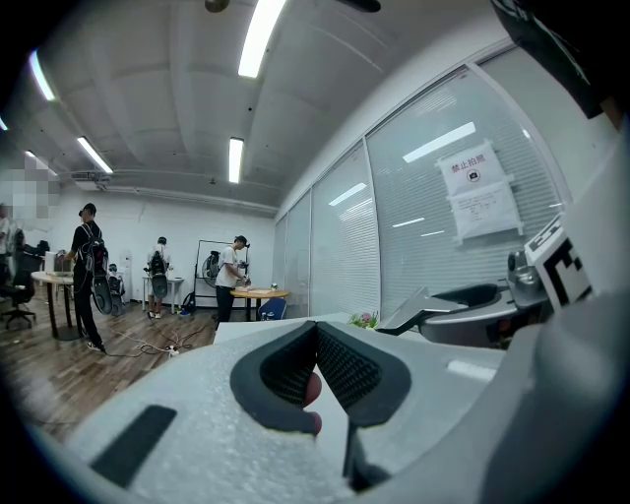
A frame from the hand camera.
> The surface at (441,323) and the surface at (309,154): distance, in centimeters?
299.0 cm.
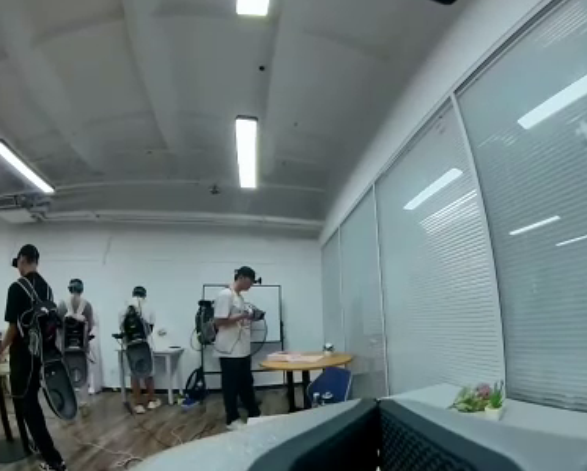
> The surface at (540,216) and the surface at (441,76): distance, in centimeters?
124.9 cm.
